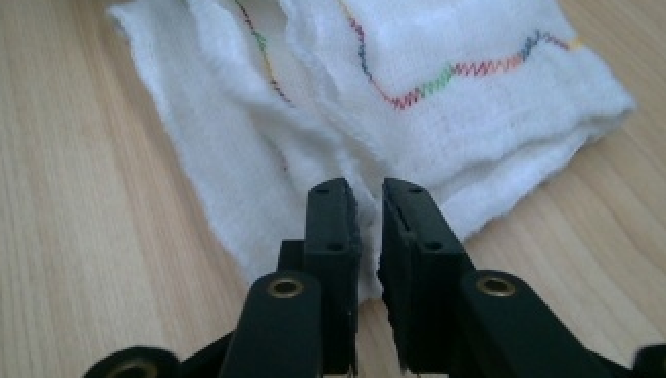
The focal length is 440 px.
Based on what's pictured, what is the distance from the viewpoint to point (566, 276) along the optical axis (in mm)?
140

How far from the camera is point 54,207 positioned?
0.138 metres

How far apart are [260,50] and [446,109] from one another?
53 mm

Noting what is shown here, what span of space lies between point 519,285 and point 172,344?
3.75 inches

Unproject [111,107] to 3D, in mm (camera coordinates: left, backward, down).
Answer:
(79, -155, -29)

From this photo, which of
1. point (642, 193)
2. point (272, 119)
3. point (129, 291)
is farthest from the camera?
point (642, 193)

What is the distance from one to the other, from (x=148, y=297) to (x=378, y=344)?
6.8 centimetres

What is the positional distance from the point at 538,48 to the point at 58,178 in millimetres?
159

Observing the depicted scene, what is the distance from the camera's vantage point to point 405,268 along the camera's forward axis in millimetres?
77

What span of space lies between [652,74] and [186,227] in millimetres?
191

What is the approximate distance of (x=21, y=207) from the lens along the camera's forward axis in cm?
13.7

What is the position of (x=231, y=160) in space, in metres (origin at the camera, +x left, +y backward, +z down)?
(0.026, -0.116, -0.007)

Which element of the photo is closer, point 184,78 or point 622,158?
point 184,78

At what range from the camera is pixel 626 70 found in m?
0.181

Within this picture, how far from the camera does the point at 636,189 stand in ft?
0.514

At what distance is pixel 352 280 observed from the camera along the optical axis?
0.247ft

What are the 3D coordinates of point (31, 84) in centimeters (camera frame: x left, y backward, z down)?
(10.9, -15.7, -3.8)

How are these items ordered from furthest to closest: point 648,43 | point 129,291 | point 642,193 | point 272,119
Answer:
point 648,43 → point 642,193 → point 129,291 → point 272,119

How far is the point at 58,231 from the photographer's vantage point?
0.441 ft

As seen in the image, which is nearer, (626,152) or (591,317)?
(591,317)

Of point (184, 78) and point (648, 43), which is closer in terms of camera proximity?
point (184, 78)

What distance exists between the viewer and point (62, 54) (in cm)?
16.4

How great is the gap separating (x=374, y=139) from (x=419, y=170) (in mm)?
15
